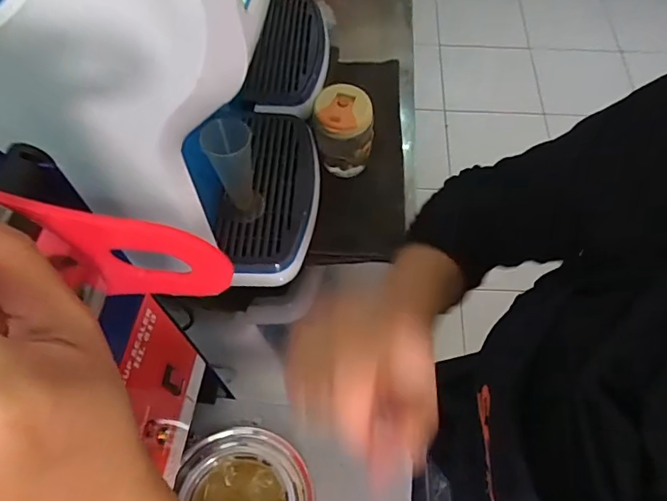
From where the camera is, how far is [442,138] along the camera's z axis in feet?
6.044

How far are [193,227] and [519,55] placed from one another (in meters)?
2.086

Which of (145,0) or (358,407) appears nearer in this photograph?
(358,407)

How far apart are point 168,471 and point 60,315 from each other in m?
0.300

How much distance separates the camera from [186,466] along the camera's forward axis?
0.391m

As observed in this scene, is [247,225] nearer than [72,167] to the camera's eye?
No

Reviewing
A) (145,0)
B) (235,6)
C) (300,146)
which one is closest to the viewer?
(145,0)

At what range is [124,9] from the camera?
0.264 m

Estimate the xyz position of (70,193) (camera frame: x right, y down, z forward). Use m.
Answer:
(-0.108, -0.023, 0.204)

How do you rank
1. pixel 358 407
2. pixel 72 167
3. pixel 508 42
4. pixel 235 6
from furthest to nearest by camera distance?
pixel 508 42 > pixel 72 167 > pixel 235 6 > pixel 358 407

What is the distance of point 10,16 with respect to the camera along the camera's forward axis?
0.881 feet

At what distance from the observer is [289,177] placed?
2.133 ft

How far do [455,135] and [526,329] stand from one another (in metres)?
1.681

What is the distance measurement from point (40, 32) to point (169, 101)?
7.5cm

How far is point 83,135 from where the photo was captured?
336 millimetres

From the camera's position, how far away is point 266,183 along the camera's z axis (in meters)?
0.624

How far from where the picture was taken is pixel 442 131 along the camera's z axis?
6.060 feet

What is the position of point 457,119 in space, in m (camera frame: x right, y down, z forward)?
(0.476, -0.500, 1.857)

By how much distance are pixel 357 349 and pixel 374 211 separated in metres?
0.471

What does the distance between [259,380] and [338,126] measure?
38.3 centimetres

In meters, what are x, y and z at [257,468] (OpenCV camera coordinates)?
(-0.063, 0.180, 0.400)

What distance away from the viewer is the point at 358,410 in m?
0.190
